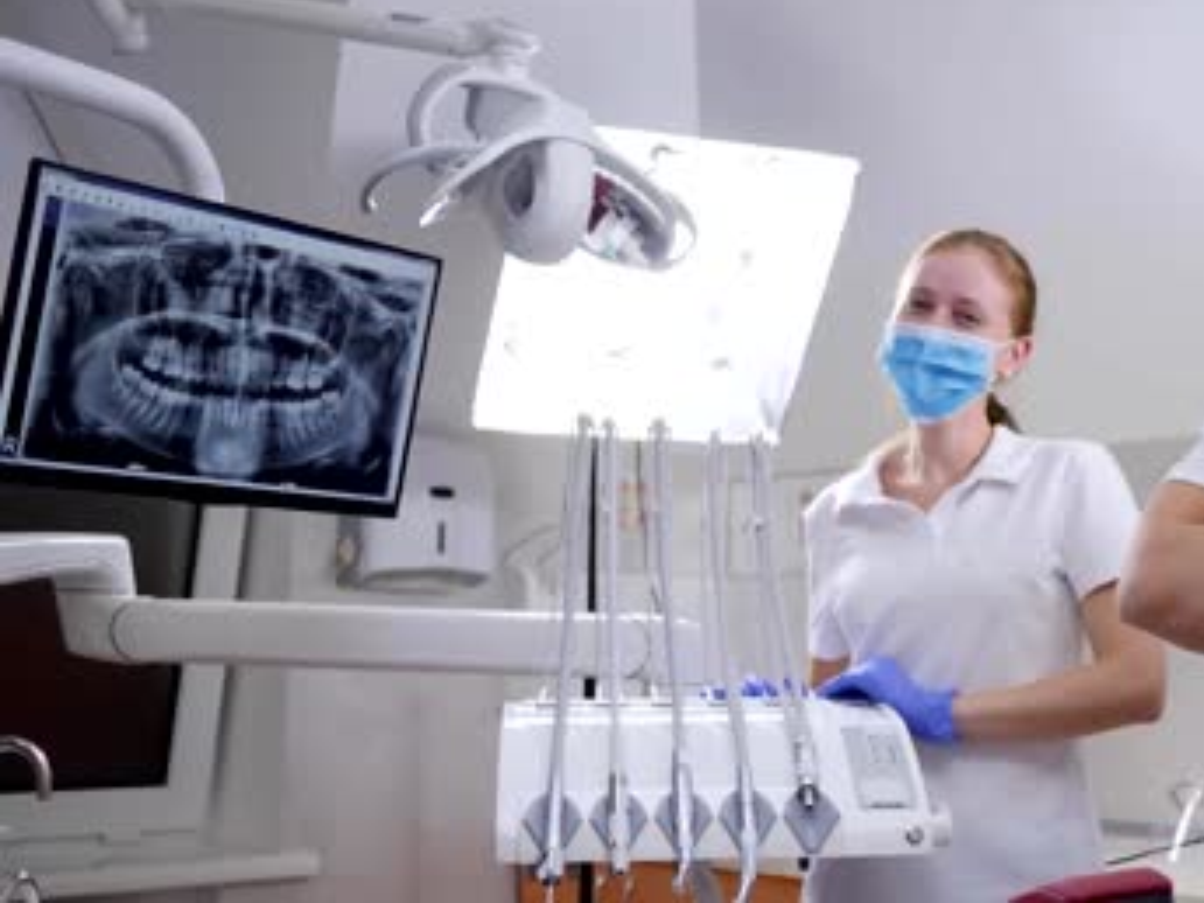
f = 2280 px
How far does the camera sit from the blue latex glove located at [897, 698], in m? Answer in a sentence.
The estimated depth of the blue latex glove located at [897, 698] from the camera is 2.37 m.

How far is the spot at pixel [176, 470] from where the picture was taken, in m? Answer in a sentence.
The distance from the camera to the spot at pixel [176, 470] is 2.12 m.

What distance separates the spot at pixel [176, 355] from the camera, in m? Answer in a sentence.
The distance from the camera to the spot at pixel [176, 355] comes out to 2.15 m.

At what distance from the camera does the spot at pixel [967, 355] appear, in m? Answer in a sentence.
In camera coordinates, the spot at pixel [967, 355] has a depth of 2.62 m.

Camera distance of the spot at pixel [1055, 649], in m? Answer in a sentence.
From the lens, the spot at pixel [1055, 649] is about 2.51 m away.

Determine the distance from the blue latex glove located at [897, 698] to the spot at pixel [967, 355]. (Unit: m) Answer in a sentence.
Between the blue latex glove located at [897, 698] and the spot at pixel [967, 355], the distance is 0.45 m.

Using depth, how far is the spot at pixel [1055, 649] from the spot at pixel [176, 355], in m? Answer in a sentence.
Going straight from the spot at pixel [1055, 649] to the spot at pixel [176, 355] covers 0.99 m.

